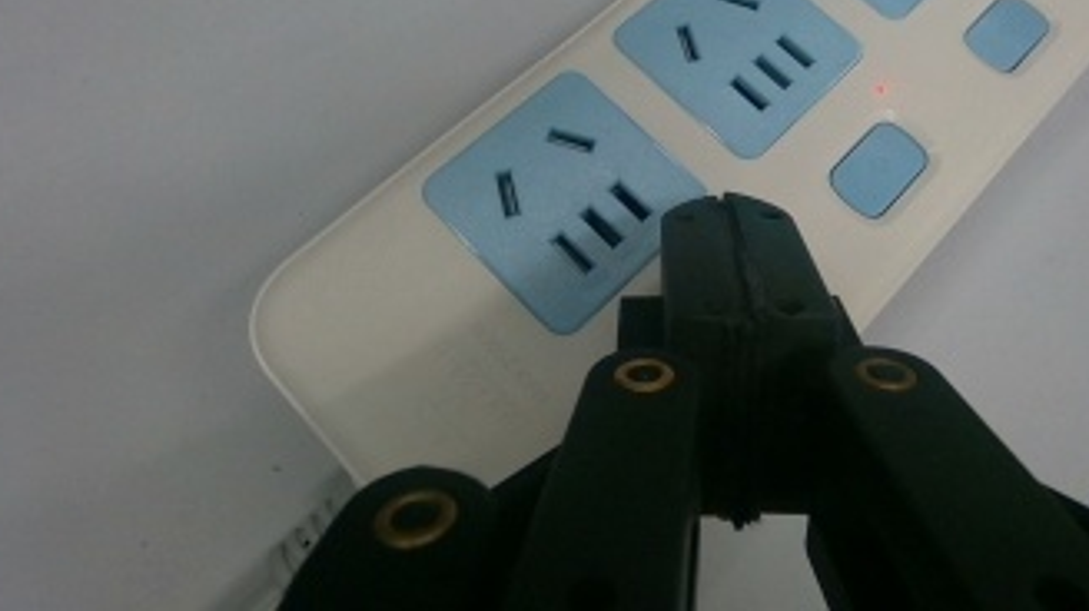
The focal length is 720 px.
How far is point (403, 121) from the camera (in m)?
0.151
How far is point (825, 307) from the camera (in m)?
0.079
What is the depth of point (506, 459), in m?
0.101
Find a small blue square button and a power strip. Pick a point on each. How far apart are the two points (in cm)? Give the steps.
Small blue square button: pixel (1007, 31), depth ~ 13.7 cm
Power strip: pixel (831, 64), depth ~ 12.9 cm
Difference across the image ~ 3.6 cm
Depth difference = 13.7 - 12.9 = 0.8 cm
Distance = sqrt(difference across the image**2 + depth difference**2) = sqrt(3.6**2 + 0.8**2) = 3.7 cm
